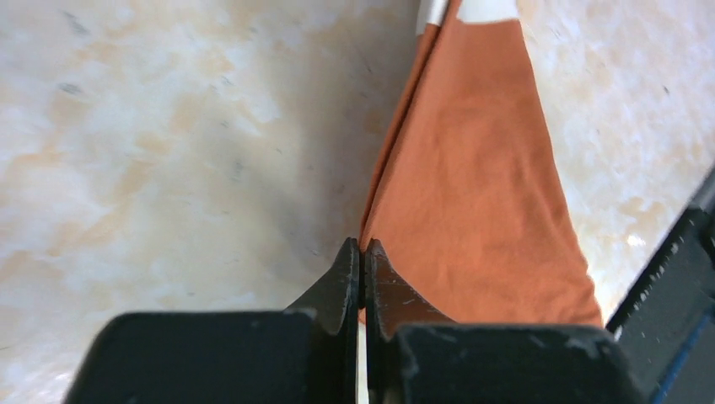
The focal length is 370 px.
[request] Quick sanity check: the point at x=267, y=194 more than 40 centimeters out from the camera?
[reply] No
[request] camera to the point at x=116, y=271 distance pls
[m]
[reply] 0.144 meters
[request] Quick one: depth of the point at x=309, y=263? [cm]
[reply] 17.4 centimeters
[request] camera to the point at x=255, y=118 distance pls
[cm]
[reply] 16.7 centimeters
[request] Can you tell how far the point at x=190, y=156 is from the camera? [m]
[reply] 0.156 meters
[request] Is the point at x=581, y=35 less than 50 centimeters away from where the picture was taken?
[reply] Yes
